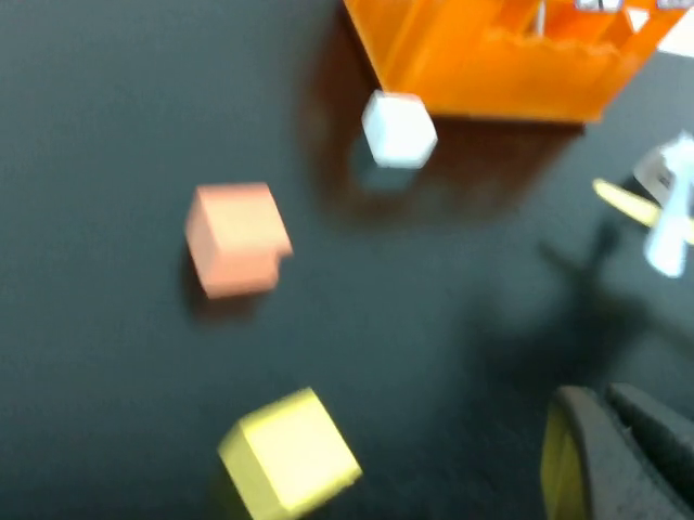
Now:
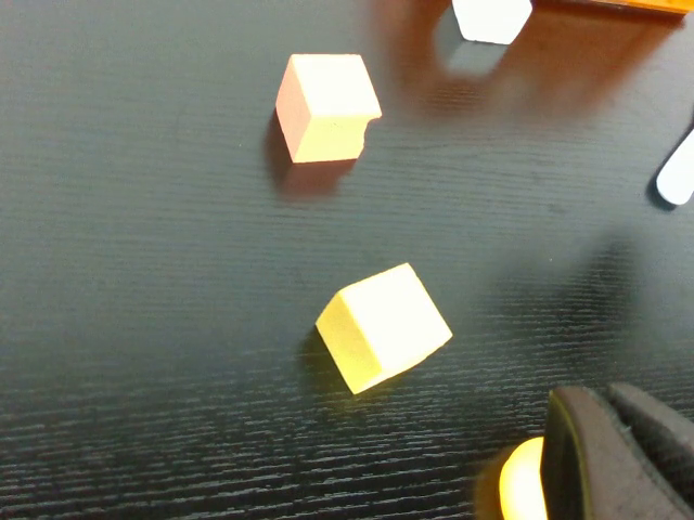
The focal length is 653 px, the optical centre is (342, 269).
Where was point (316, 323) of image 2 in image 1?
[221, 456]
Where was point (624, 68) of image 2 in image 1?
[528, 181]
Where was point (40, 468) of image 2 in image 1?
out of view
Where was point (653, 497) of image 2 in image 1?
on the gripper
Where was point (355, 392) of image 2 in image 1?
out of view
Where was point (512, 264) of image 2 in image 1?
[425, 381]
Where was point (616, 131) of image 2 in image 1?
[522, 242]
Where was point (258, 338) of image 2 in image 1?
[162, 479]
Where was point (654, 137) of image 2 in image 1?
[559, 245]
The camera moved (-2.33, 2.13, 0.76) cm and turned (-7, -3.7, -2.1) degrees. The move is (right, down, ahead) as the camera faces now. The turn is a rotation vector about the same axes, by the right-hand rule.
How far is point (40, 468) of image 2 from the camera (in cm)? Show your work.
In image 1: out of view, so can't triangulate
Depth by eye ≈ 23.1 cm
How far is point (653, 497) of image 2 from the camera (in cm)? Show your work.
In image 1: it moves with the camera, so can't triangulate
Depth by eye ≈ 7.7 cm
